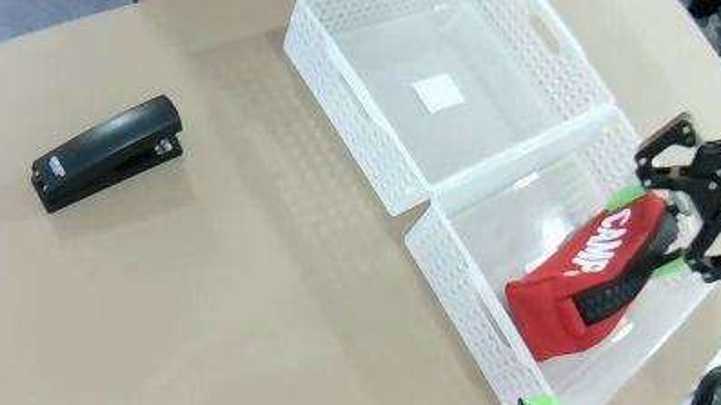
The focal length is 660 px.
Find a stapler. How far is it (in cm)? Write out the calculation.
Position in the image: (111, 153)
Edges: (33, 186), (181, 120)
Size in the image = sqrt((181 - 33)**2 + (186 - 120)**2) = 162 px
True size ~ 11.9 cm
Distance = focal length * true size / size in the image = 660 * 11.9 / 162 = 48.5 cm
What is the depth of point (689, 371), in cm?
60.7
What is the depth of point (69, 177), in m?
0.45
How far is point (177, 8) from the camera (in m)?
0.59
